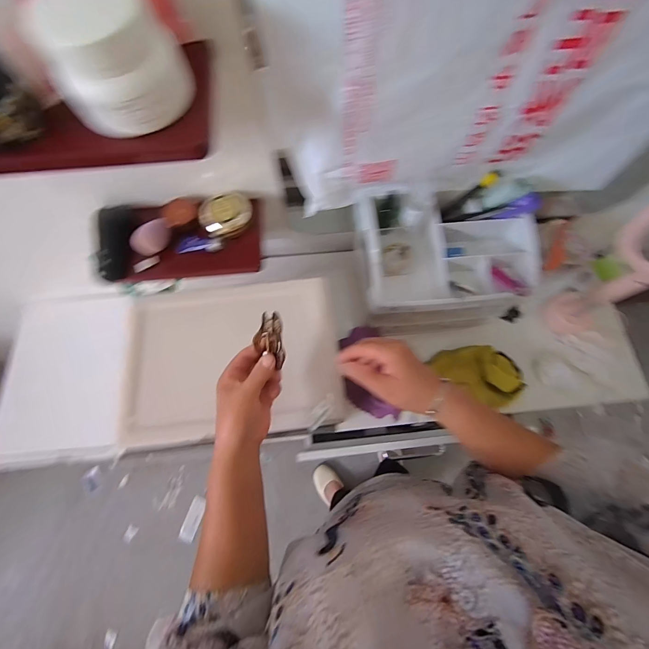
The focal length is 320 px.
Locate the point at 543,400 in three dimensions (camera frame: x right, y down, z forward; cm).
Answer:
(45.9, 15.5, 66.3)

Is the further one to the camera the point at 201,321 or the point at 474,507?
the point at 201,321

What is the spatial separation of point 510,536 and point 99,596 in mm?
1568

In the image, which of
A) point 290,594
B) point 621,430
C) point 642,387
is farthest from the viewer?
point 621,430

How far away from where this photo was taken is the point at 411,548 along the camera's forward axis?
0.921ft

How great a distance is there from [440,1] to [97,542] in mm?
1782

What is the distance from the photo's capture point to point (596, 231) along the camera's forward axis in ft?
2.278

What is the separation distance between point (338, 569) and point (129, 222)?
1.763 ft

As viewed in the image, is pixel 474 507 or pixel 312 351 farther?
pixel 312 351

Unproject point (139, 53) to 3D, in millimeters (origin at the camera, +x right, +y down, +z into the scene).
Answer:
(-142, -210, 242)

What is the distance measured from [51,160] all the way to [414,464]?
1.254 metres

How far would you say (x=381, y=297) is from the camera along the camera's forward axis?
1.736ft

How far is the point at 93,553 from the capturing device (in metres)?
1.285

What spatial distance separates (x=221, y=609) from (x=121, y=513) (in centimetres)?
128.1

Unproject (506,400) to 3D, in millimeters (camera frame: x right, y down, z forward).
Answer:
(357, 146, 623)

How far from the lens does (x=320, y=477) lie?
4.233 feet

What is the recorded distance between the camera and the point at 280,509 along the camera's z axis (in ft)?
4.409

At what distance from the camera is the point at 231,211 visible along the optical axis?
1.632 feet

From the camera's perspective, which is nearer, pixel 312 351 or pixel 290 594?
pixel 290 594

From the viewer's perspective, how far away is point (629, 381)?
2.088 feet

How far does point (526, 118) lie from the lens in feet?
1.280

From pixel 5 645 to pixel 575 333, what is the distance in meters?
2.020

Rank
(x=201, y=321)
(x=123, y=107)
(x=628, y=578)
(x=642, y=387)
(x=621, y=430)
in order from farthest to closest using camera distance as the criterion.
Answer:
(x=621, y=430) → (x=642, y=387) → (x=201, y=321) → (x=123, y=107) → (x=628, y=578)
